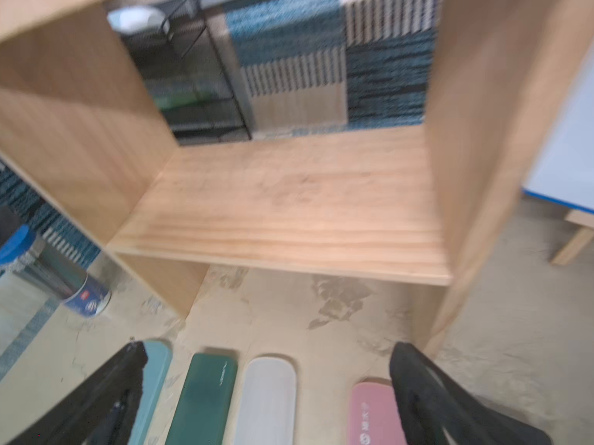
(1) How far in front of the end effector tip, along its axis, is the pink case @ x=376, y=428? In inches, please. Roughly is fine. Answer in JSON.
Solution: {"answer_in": 4}
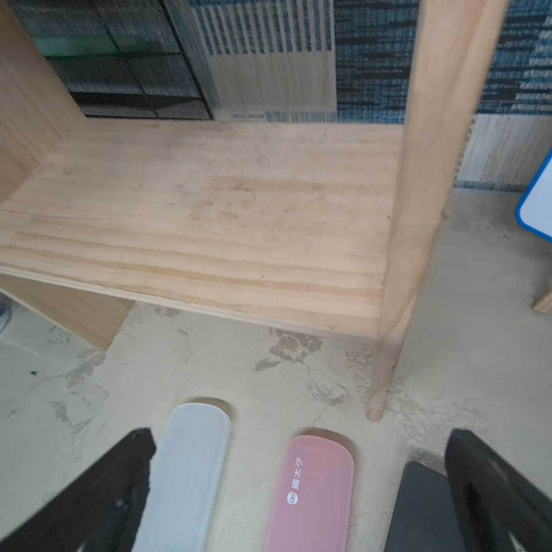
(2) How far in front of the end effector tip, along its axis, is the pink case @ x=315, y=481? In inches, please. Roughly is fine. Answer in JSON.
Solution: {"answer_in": 6}
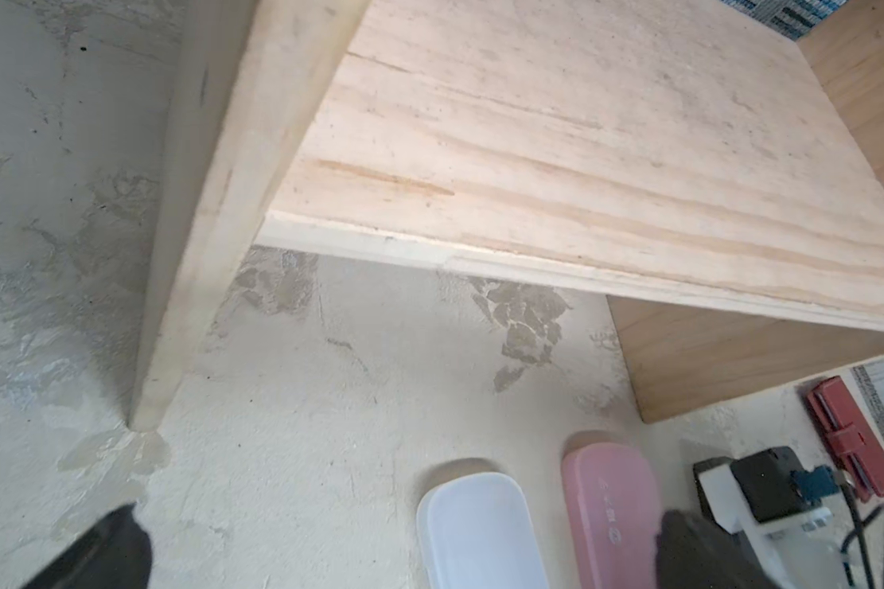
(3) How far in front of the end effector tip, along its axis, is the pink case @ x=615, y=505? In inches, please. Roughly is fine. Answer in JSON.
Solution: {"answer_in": 8}
